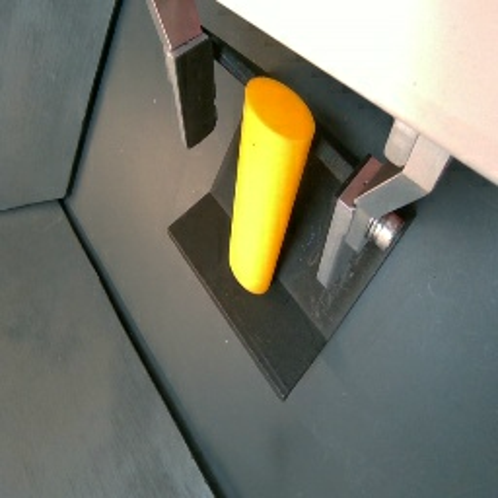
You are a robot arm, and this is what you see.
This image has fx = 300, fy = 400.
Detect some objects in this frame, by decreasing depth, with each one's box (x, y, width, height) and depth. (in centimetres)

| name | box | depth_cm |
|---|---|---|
| black plastic holder | [169, 134, 224, 265] | 19.5 |
| yellow cylinder | [230, 78, 85, 216] | 12.0 |

